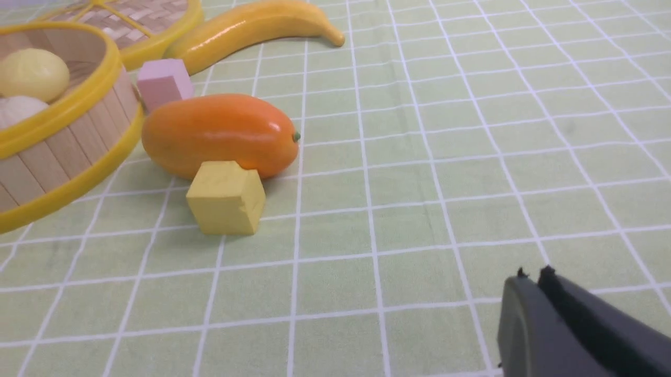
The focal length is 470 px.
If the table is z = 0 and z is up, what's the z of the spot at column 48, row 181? About 2.2 centimeters
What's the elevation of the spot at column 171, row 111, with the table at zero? About 4.9 centimeters
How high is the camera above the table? About 21.6 centimeters
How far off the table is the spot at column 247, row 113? About 5.3 centimeters
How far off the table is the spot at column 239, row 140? About 4.3 centimeters
